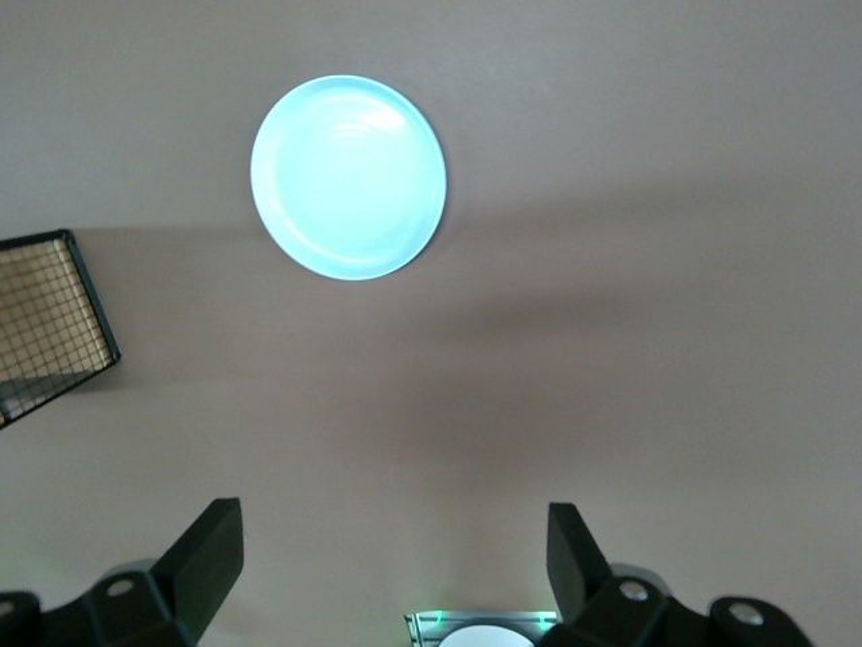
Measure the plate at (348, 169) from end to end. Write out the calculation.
True size ~ 18.7 cm
Opposite edges: (348, 76), (348, 279)
Size in the image = 279 - 76 = 203 px
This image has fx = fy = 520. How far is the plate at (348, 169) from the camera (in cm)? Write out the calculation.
Distance = focal length * true size / size in the image = 520 * 18.7 / 203 = 47.9 cm
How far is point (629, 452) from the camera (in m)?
0.564
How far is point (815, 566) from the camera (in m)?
0.583
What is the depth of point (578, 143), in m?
0.463
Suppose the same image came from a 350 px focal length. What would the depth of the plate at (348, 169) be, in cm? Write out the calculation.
Distance = focal length * true size / size in the image = 350 * 18.7 / 203 = 32.2 cm
